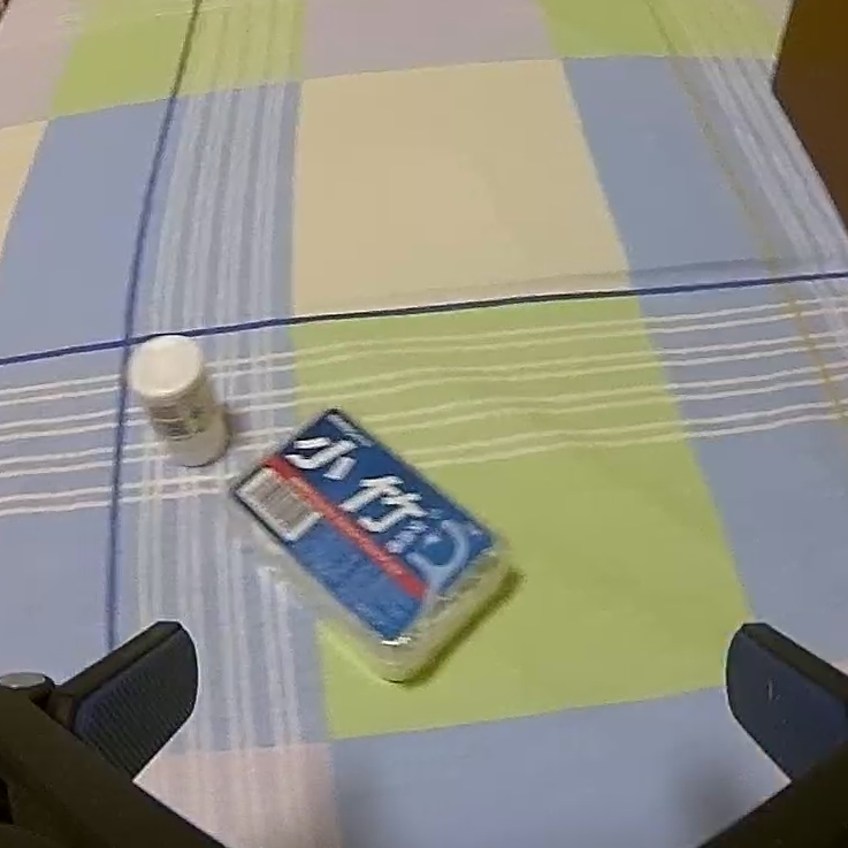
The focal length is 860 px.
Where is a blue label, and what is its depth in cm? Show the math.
Position in the image: (349, 509)
Edge pixels: (313, 576), (410, 466)
Size in pixels = sqrt((410 - 313)^2 + (576 - 466)^2) = 147 px
Physical size: about 4.7 cm
Depth = focal length * physical size / size in pixels = 860 * 4.7 / 147 = 27.5 cm
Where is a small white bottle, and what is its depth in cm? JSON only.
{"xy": [169, 384], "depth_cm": 27.4}
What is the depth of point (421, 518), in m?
0.265
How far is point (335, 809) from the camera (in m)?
0.241
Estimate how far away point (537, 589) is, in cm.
28.3
